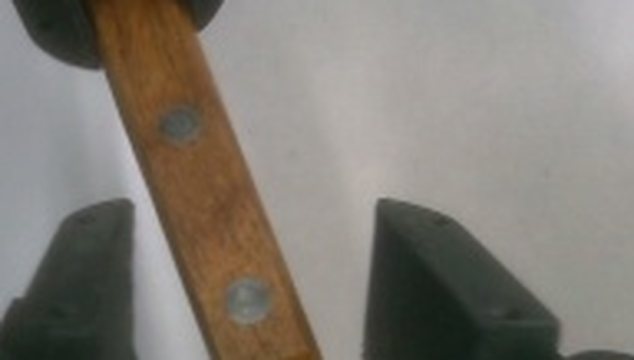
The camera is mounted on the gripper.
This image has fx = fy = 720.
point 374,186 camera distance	6.5 inches.
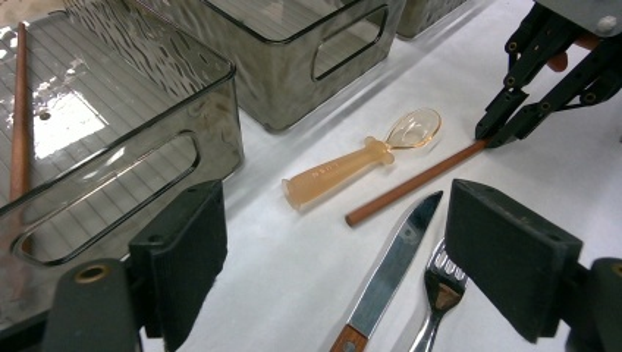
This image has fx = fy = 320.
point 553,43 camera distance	7.7 inches.
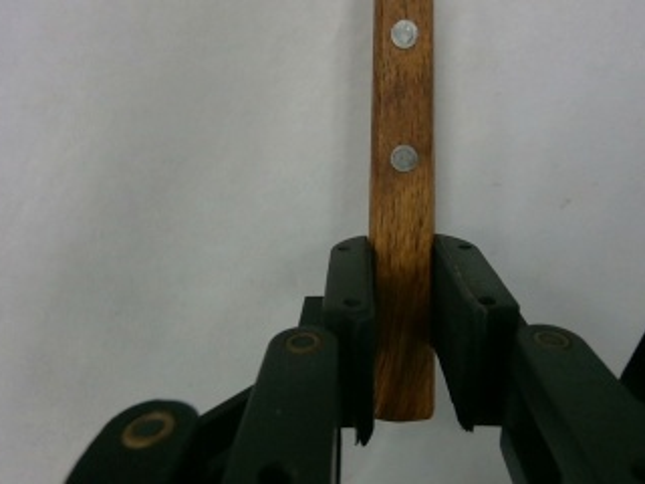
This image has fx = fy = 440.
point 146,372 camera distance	4.9 inches.
